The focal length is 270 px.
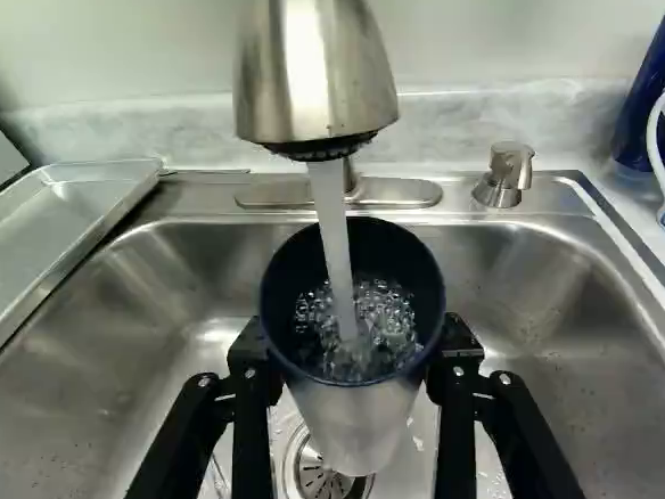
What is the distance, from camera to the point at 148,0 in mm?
320

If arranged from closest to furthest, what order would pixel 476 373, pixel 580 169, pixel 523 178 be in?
pixel 476 373, pixel 523 178, pixel 580 169

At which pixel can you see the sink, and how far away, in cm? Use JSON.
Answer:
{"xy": [547, 345], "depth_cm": 30.6}

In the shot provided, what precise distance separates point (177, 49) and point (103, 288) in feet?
0.995

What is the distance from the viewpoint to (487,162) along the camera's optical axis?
0.357 m

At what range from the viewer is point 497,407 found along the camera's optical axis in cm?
10.6

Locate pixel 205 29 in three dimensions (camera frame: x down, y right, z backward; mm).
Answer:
(-263, -151, -333)

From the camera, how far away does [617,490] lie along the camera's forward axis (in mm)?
193

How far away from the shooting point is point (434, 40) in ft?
1.006

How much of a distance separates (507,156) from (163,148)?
462 mm

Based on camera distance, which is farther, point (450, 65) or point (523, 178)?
point (450, 65)

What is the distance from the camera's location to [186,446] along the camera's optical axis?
0.321 ft

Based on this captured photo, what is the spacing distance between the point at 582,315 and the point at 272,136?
329mm

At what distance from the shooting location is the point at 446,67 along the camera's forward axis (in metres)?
0.322

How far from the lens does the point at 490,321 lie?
0.349 metres

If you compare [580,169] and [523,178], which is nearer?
[523,178]

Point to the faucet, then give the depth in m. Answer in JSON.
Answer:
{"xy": [312, 72], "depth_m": 0.074}

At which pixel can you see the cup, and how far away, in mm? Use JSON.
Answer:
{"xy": [345, 420], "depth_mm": 112}

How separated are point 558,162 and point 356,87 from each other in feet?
1.311

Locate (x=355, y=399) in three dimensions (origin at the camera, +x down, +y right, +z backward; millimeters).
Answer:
(54, 8, -97)
